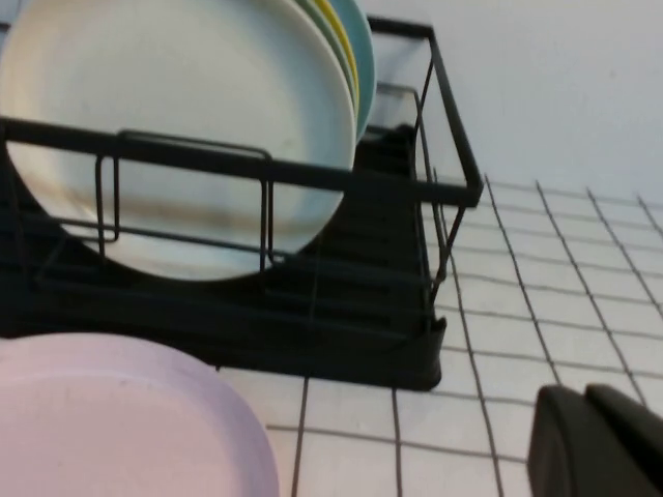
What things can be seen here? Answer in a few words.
Black rack, plates, pale pink round item, gridded surface
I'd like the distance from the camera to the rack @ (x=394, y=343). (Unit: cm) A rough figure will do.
roughly 35 cm
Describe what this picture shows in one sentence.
Several plates stand in a black dish rack on a white surface with a dark grid of lines, with a pale pink round item in front.
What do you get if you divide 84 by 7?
Dividing 84 by 7 gives 12.
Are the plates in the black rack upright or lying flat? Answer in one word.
Upright
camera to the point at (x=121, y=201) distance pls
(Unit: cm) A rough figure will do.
roughly 36 cm
